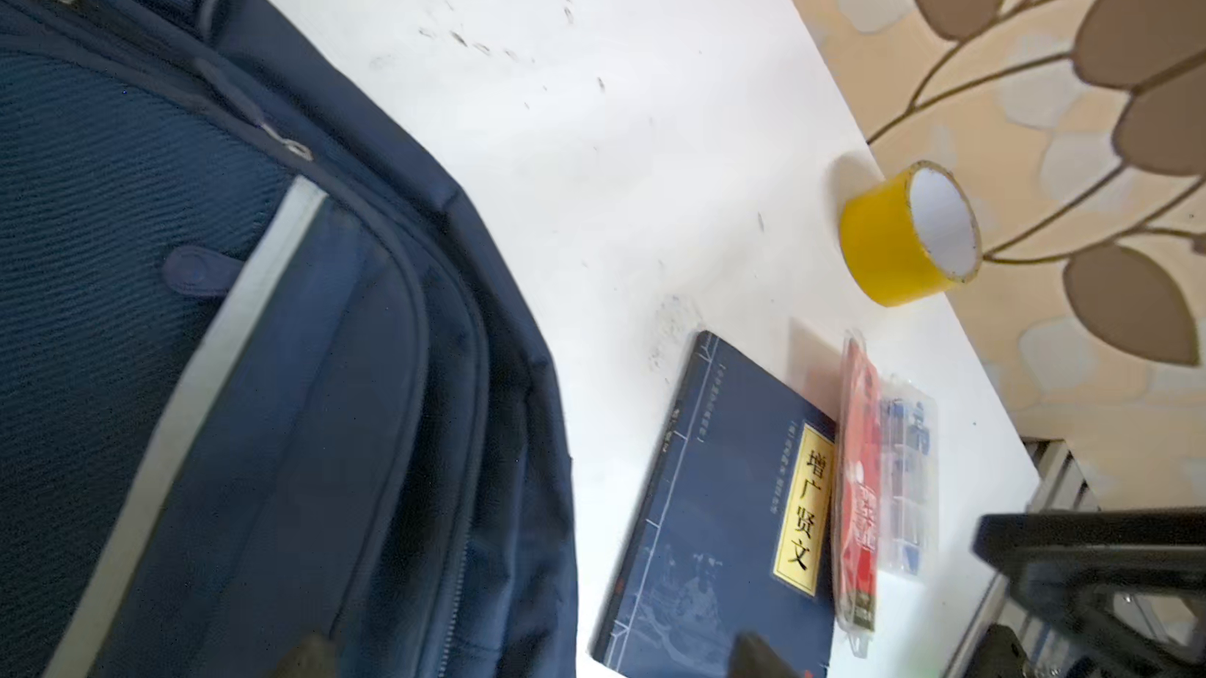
**Question:** How wide is the yellow tape roll located at (x=909, y=232) where the fingers would close on it?
1. 52.1 cm 2. 16.9 cm 3. 9.7 cm 4. 29.7 cm
**Answer:** 3.

**Question:** Is it the backpack located at (x=205, y=511) or the yellow label located at (x=810, y=489) that's closer to the camera?
1. the backpack 2. the yellow label
**Answer:** 1.

**Question:** distance camera the yellow tape roll located at (x=909, y=232)
1. 48.5 cm 2. 23.2 cm 3. 16.1 cm 4. 33.6 cm
**Answer:** 4.

